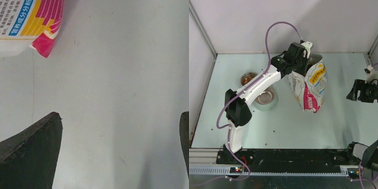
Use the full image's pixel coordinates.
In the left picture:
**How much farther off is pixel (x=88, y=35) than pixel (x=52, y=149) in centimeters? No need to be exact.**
21 centimeters

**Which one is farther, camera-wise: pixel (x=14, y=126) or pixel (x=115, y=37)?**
pixel (x=14, y=126)

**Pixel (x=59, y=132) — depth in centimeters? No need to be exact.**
15 centimeters

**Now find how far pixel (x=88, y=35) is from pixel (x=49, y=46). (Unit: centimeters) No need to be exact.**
5 centimeters

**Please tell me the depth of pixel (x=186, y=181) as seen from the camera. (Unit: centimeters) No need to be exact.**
33 centimeters

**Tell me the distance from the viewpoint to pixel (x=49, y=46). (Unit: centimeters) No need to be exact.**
33 centimeters

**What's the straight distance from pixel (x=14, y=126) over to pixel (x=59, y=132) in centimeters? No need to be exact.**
30 centimeters

